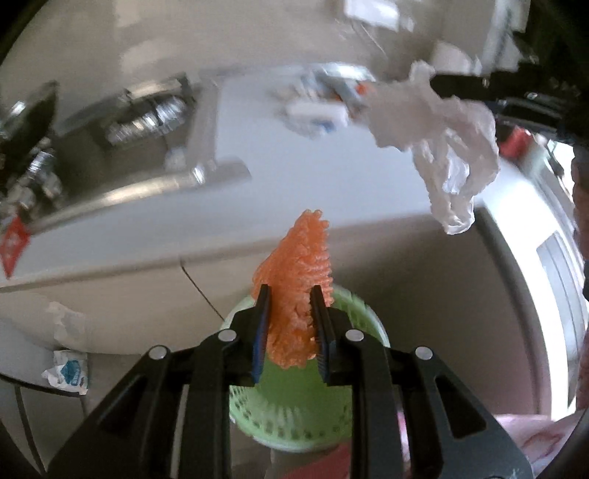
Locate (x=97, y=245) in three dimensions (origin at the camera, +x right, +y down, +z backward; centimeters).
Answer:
(-22.8, 0.6, -19.5)

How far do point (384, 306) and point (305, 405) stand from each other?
1.206ft

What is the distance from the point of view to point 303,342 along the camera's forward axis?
0.343 ft

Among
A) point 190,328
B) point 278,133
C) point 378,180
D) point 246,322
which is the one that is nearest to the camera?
point 246,322

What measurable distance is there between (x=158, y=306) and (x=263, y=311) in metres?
0.342

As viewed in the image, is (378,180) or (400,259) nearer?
(378,180)

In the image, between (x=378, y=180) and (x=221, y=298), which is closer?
(x=378, y=180)

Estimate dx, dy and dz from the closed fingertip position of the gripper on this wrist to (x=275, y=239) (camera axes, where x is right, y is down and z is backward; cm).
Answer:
(-1.5, -3.5, -9.7)

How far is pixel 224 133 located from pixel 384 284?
45.9 centimetres

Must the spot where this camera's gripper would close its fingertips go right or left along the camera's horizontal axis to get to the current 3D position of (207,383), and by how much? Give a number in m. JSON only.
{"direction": "left", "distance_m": 0.025}

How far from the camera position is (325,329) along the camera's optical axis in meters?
0.084

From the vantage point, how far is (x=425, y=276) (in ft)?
1.535

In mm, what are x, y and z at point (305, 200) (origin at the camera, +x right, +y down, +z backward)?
(17, -43, -247)

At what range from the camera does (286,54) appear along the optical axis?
50.7 cm

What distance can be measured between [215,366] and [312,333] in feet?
0.182

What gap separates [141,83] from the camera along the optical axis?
0.444 metres

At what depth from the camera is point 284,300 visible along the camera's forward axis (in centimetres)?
11.1

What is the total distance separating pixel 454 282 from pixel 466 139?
41.4 cm

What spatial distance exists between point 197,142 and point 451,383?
0.365m

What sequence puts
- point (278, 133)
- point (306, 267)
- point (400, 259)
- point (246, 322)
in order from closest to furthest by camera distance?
1. point (246, 322)
2. point (306, 267)
3. point (278, 133)
4. point (400, 259)

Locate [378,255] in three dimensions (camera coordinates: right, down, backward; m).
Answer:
(0.146, 0.026, -0.356)

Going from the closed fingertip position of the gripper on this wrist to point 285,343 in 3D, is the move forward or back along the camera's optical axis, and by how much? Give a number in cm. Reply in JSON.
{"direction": "back", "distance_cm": 2.6}

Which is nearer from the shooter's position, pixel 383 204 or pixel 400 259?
pixel 383 204

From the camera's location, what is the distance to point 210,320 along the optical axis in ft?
1.484

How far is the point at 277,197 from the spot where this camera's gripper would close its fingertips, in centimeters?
14.4

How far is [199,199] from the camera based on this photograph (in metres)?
0.240

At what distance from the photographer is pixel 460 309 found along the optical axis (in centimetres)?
38.4
